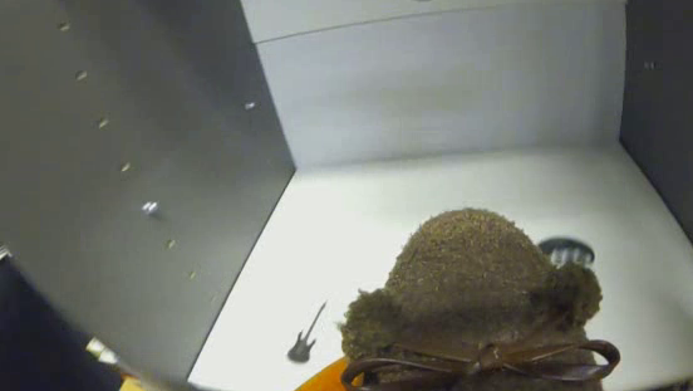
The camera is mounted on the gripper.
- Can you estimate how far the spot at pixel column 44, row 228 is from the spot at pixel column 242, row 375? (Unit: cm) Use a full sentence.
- The segment joining the spot at pixel column 242, row 375 and the spot at pixel column 44, row 228 has a length of 16.1 cm.
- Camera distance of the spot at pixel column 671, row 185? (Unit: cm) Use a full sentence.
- Looking through the camera, the spot at pixel column 671, row 185 is about 24.9 cm away.
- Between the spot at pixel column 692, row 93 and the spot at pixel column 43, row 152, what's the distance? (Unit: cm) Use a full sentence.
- Measured in 3D, the distance from the spot at pixel column 692, row 93 to the spot at pixel column 43, row 152 is 38.6 cm.
